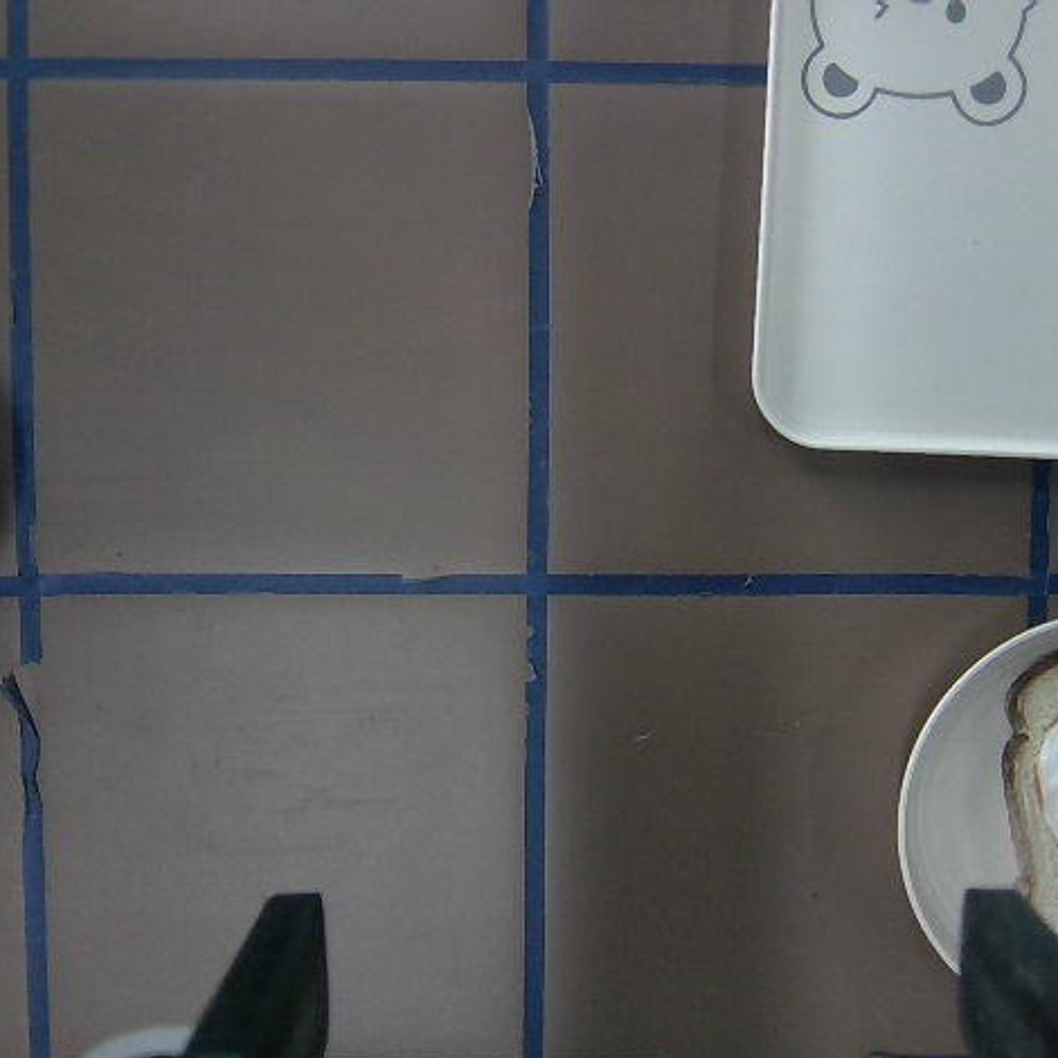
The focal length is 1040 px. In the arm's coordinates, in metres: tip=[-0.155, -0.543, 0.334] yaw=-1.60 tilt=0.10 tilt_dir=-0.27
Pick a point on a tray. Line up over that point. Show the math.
Tray: pixel (1014, 248)
Where the gripper would land: (568, 655)
Offset right in the image ≈ 0.212 m
Offset up in the image ≈ 0.187 m
Image right, in the arm's axes = (cos(yaw), sin(yaw)) = (cos(-1.60), sin(-1.60)) = (-0.029, -1.000)
Image up, in the arm's axes = (-sin(yaw), cos(yaw)) = (1.000, -0.029)
Move = offset right * image right + offset up * image up = 0.212 * (-0.029, -1.000) + 0.187 * (1.000, -0.029) = (0.181, -0.217) m
Goal = tip + move = (-0.155, -0.543) + (0.181, -0.217) = (0.026, -0.760) m
Distance to move = sqrt(0.181^2 + (-0.217)^2) = 0.283 m
Lined up before moving (within 0.02 m)? 0.283 >= 0.02, so no
